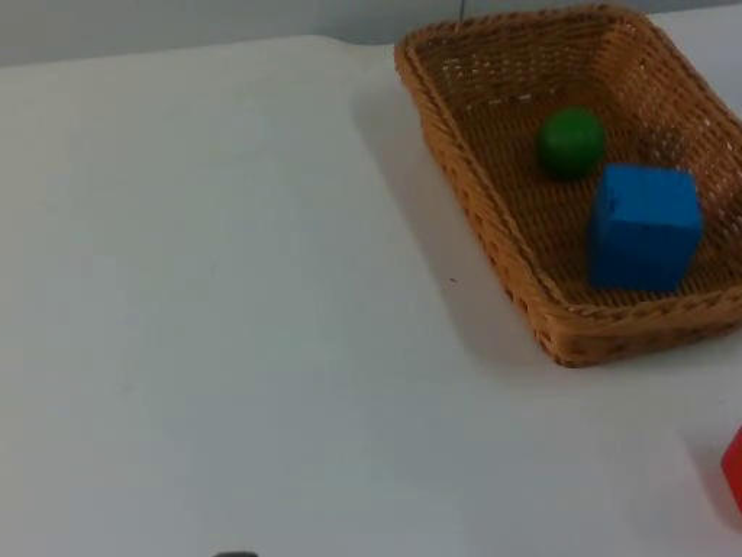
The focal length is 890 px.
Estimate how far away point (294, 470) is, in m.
0.469
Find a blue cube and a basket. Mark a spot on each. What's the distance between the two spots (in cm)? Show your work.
Blue cube: pixel (641, 224), depth ~ 48.9 cm
Basket: pixel (496, 218), depth ~ 50.1 cm
Gap across the image ~ 7.6 cm
Depth gap = 50.1 - 48.9 = 1.2 cm
Total distance = sqrt(gap across the image**2 + depth gap**2) = sqrt(7.6**2 + 1.2**2) = 7.7 cm
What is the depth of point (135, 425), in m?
0.489
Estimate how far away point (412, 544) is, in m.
0.440
